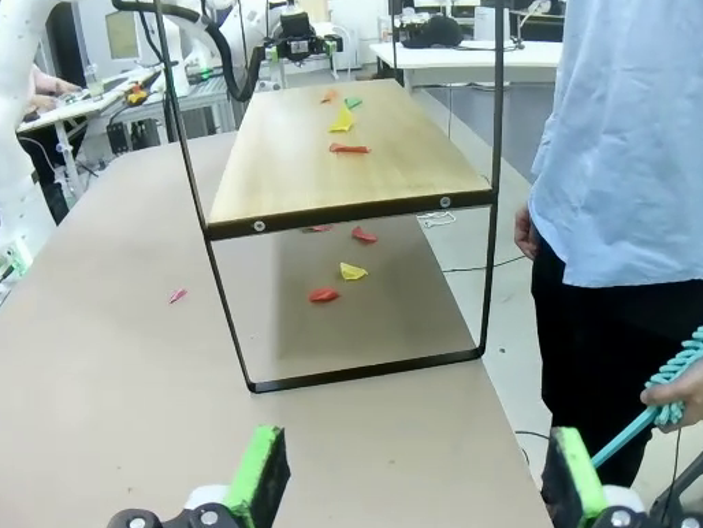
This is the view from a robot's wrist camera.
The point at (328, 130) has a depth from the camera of 19.4in.
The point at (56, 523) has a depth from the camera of 12.6in.
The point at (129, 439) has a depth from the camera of 15.5in.
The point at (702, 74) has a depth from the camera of 12.7in.
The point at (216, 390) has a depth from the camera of 16.9in.
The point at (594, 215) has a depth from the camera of 18.7in.
